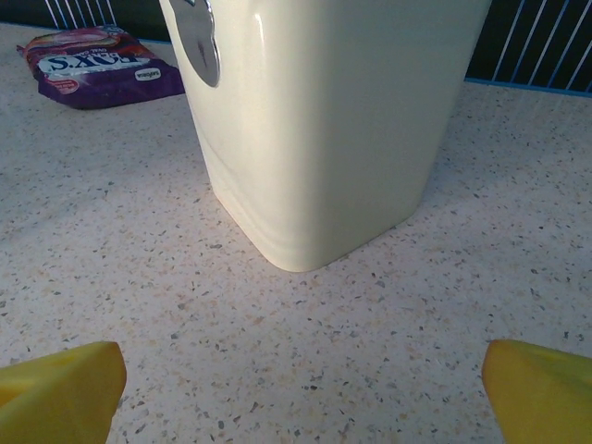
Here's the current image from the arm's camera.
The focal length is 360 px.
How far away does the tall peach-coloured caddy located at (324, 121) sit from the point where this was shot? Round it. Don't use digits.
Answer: Fourteen centimetres.
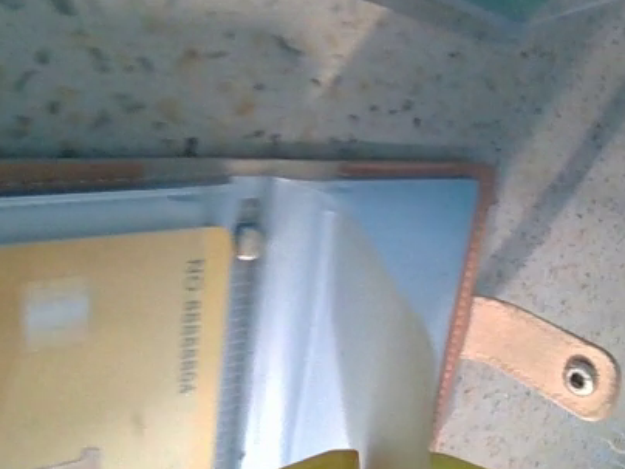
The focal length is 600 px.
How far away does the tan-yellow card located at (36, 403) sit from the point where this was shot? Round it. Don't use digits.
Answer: Nine centimetres.
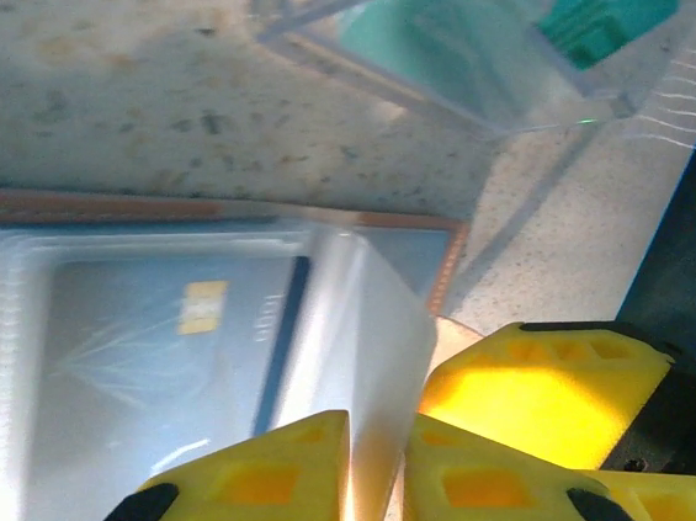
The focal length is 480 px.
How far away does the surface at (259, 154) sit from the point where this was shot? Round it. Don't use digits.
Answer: Ten centimetres.
